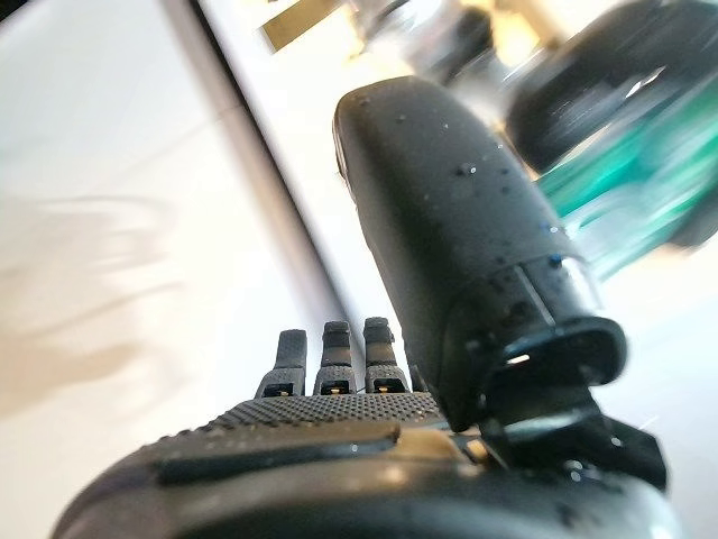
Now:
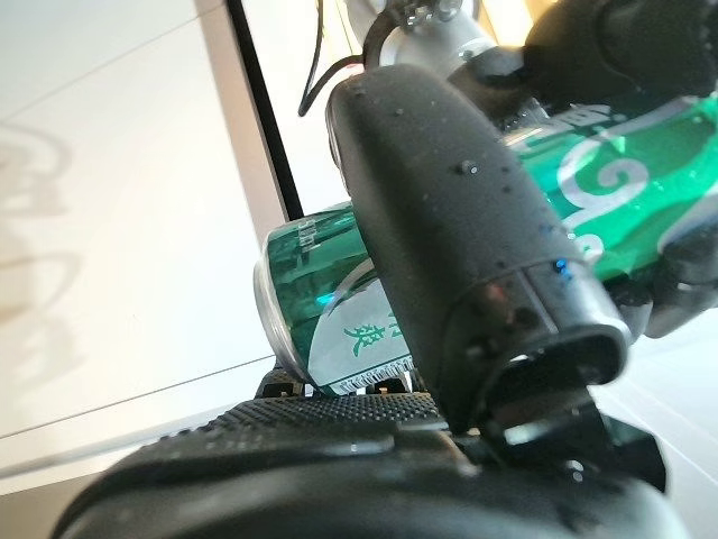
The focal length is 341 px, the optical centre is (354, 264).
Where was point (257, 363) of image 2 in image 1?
hidden
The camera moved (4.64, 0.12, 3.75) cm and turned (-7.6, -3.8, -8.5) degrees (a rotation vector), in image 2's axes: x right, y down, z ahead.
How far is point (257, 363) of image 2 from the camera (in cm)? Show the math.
Match in image 1: hidden, so can't triangulate
Depth ≈ 42.5 cm
